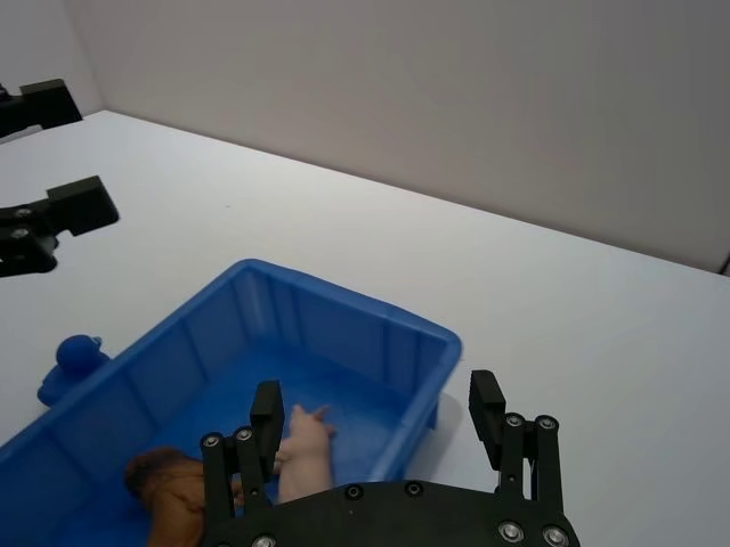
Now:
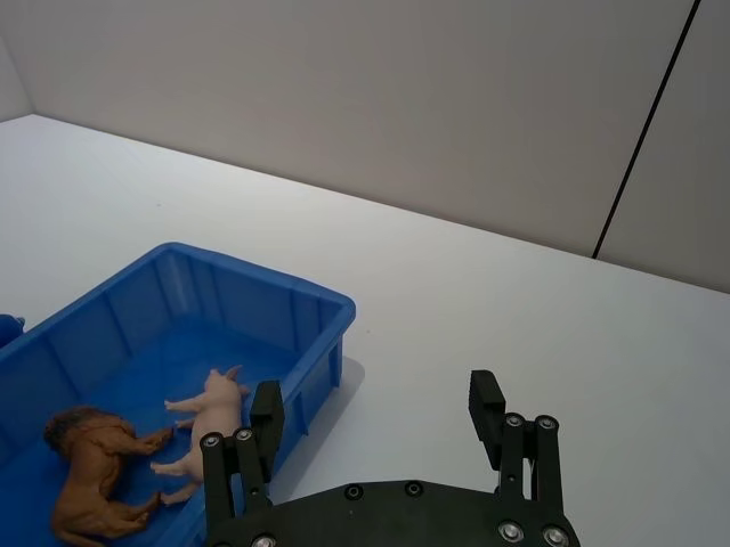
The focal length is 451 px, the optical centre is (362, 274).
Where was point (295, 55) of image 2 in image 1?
[376, 43]
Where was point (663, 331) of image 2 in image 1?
out of view
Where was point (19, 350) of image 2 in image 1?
[99, 386]
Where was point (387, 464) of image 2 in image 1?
hidden
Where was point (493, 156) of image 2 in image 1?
[603, 156]
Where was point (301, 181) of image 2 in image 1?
[376, 180]
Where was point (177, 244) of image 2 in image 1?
[256, 261]
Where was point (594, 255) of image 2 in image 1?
[722, 270]
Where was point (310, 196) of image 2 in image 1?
[387, 197]
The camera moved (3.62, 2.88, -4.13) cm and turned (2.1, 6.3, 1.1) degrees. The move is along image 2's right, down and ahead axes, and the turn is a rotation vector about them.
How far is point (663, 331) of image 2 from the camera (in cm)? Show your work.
In image 1: out of view, so can't triangulate
Depth by eye: about 40.1 cm
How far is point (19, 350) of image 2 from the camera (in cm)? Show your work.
In image 1: (99, 386)
Lens distortion: small
Without the rotation = (99, 386) rotated by (-2.1, -6.3, -1.1) degrees = (27, 419)
Shift in y = 419 - 350 = 69 px
Pixels from centre = 419 - 274 = 145 px
Depth = (focal length * move down - pixels from centre * move ahead) / shift = (451 * 2.88 - 145 * (-4.13)) / 69 = (1298.88 - (-598.85)) / 69 = 1897.73 / 69 = 27.5 cm
